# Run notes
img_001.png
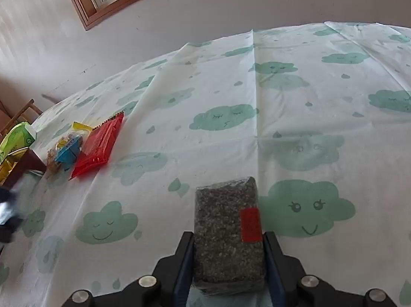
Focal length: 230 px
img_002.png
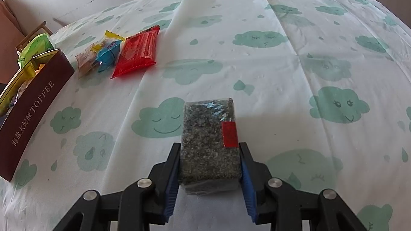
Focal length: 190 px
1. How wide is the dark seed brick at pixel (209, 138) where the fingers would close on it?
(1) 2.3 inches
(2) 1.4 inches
(2)
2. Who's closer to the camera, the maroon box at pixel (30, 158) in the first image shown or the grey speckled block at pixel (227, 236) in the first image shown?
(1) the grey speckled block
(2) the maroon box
(1)
